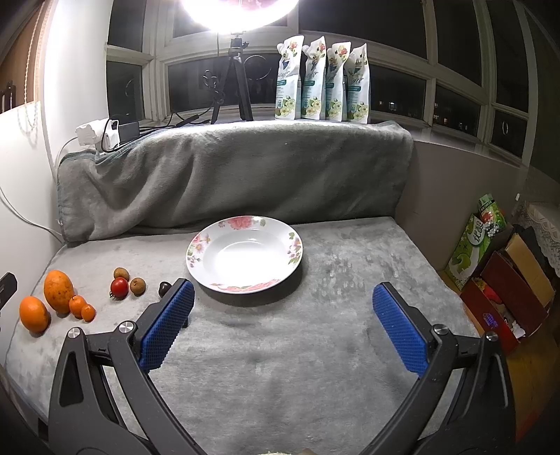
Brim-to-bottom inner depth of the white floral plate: 26 mm
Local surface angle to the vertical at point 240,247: 82°
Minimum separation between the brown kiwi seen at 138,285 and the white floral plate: 78 mm
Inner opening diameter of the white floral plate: 164 mm
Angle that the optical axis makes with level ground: 34°
